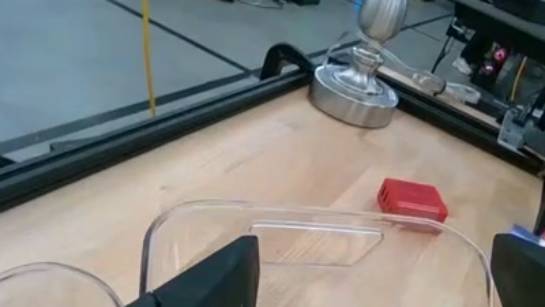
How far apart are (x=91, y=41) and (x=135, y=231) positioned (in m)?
2.556

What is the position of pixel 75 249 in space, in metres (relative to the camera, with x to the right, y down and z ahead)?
(-0.126, 0.062, 0.301)

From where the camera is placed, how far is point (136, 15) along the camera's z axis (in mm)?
3158

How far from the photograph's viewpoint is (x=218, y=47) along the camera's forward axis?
3.081m

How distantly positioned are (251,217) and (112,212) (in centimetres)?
10.3

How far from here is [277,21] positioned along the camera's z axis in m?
3.977

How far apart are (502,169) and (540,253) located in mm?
557

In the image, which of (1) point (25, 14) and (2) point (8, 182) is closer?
(2) point (8, 182)

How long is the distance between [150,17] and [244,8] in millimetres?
1054

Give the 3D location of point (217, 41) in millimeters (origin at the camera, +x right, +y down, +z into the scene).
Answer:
(-365, -765, 3150)

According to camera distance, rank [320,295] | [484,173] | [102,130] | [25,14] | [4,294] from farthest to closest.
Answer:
[25,14], [102,130], [484,173], [320,295], [4,294]

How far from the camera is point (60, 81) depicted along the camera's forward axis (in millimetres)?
2174

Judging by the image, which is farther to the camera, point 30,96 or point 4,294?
point 30,96

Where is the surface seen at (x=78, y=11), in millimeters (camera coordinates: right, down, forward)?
(-1180, -870, 2938)

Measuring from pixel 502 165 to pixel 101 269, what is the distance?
1.731 ft

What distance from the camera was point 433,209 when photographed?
40.3cm

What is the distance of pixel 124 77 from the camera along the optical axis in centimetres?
236.3

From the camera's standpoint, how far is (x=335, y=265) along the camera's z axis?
341 mm

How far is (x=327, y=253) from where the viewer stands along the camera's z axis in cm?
35.2

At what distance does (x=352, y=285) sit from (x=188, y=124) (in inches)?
8.96

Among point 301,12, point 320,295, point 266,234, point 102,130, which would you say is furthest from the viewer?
point 301,12

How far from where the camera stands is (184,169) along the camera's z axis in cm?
40.2

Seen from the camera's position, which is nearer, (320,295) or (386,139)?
(320,295)
